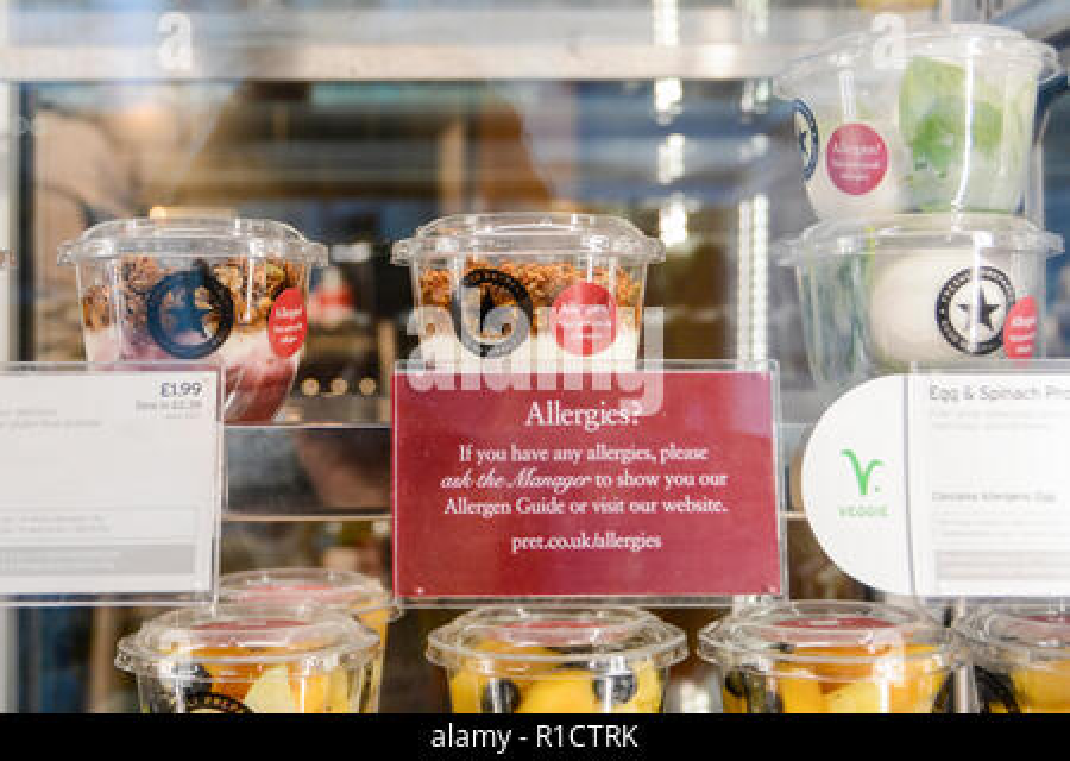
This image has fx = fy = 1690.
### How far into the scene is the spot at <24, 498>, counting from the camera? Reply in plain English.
The spot at <24, 498> has a depth from the camera of 56.1 centimeters.

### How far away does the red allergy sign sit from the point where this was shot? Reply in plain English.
The red allergy sign is at a depth of 57.1 centimeters.

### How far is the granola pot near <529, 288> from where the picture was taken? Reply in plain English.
From the viewpoint of this photo, the granola pot near <529, 288> is 64.8 centimeters away.

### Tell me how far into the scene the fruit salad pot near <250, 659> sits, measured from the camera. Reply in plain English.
The fruit salad pot near <250, 659> has a depth from the camera of 60.9 centimeters.

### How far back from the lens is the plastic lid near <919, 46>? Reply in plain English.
Relative to the camera, the plastic lid near <919, 46> sits at a depth of 66.9 centimeters.

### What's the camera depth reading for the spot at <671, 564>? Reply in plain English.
The estimated depth of the spot at <671, 564> from the camera is 56.9 centimeters.

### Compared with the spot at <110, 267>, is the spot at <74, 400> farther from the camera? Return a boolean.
False

